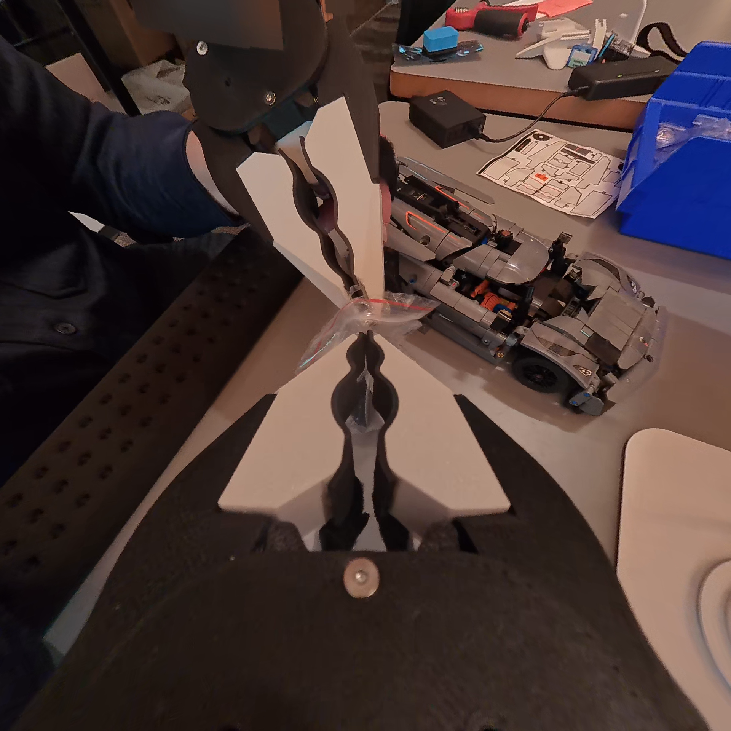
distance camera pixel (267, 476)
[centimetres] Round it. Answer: 7 centimeters
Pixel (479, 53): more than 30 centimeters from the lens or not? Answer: yes
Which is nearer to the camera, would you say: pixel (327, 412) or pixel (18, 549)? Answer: pixel (327, 412)
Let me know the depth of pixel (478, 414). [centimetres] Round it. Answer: 9 centimeters
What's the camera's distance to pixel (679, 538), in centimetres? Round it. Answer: 20 centimeters
